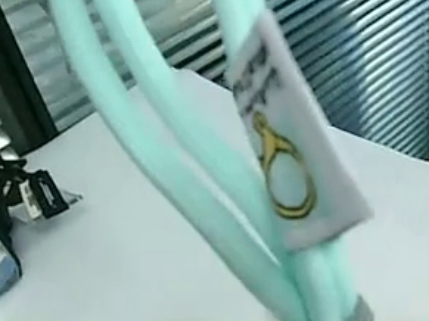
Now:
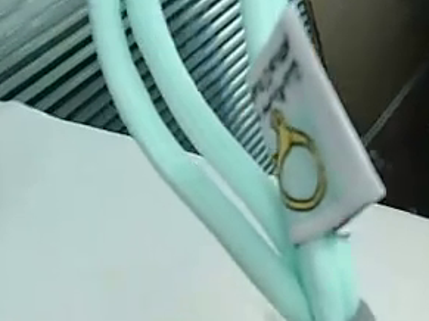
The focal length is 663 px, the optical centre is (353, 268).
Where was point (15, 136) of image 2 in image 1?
[189, 95]
